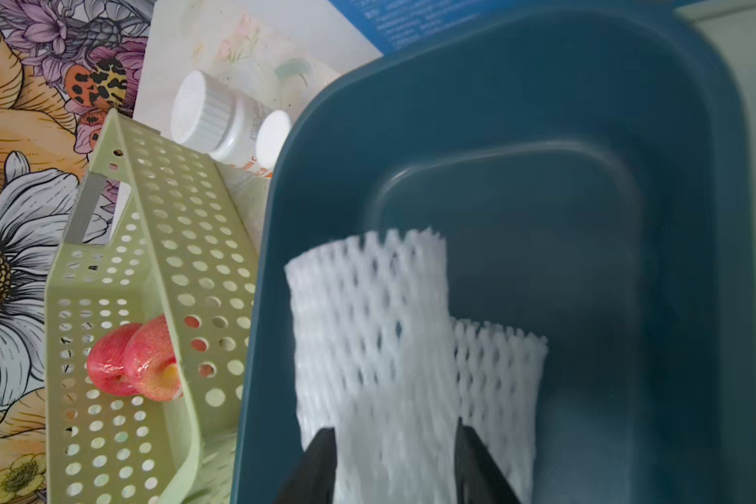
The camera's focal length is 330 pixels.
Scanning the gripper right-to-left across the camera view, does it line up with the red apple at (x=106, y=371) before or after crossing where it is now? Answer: After
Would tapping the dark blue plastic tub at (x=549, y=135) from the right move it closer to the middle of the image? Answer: Yes
